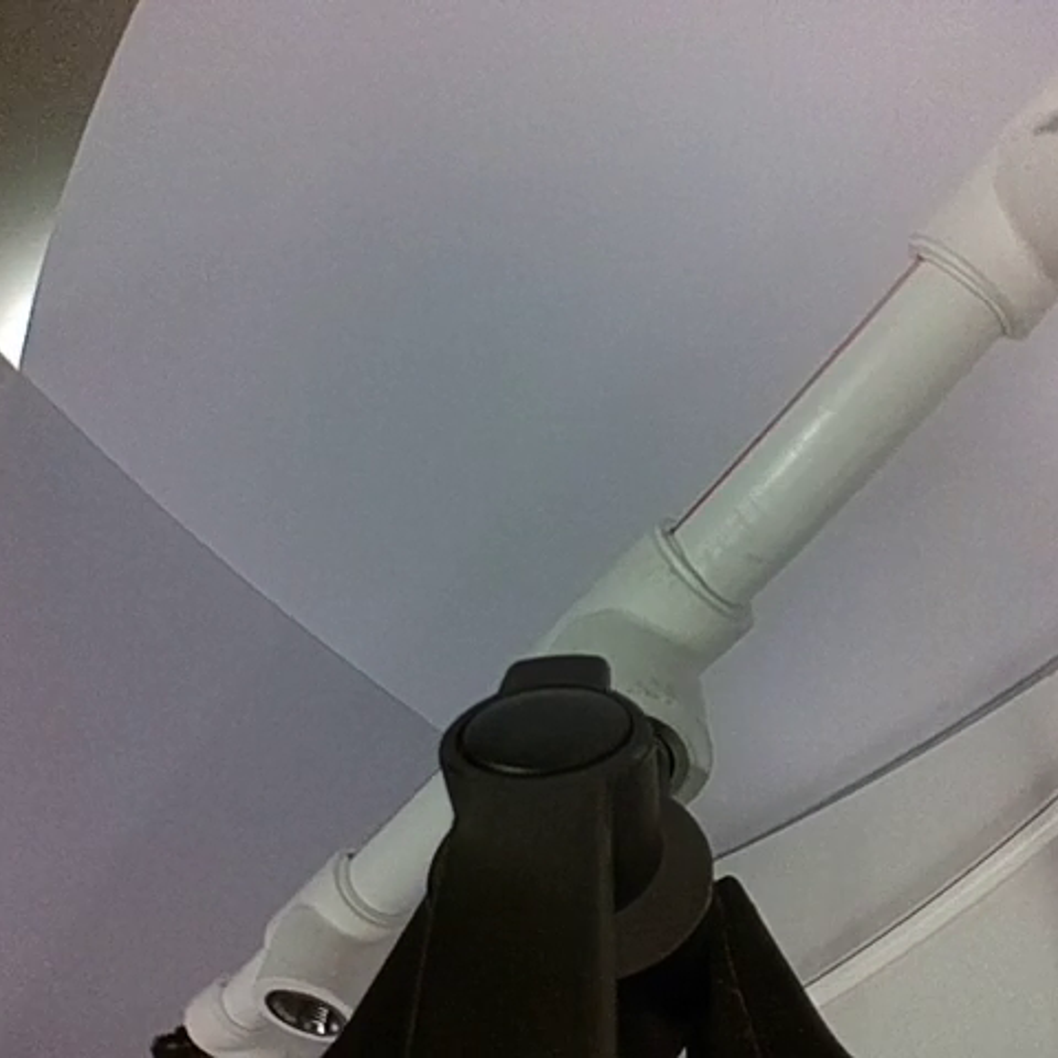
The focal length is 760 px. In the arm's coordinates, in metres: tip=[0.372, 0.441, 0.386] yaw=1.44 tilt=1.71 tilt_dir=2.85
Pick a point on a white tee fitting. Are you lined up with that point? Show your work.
White tee fitting: at (664, 629)
Spot straight below the gripper: below the image
Error right in the image ~ 0.020 m
Error up in the image ~ 0.074 m
Image right, in the arm's axes = (cos(yaw), sin(yaw)) = (cos(1.44), sin(1.44)) = (0.130, 0.991)
Image up, in the arm's axes = (-sin(yaw), cos(yaw)) = (-0.991, 0.130)
Move = error right * image right + error up * image up = 0.020 * (0.130, 0.991) + 0.074 * (-0.991, 0.130) = (-0.071, 0.029) m
Target = tip + move = (0.372, 0.441) + (-0.071, 0.029) = (0.301, 0.470) m
Distance to move = sqrt((-0.071)**2 + 0.029**2) = 0.077 m
Lined up (within 0.02 m)? 0.077 >= 0.02, so no
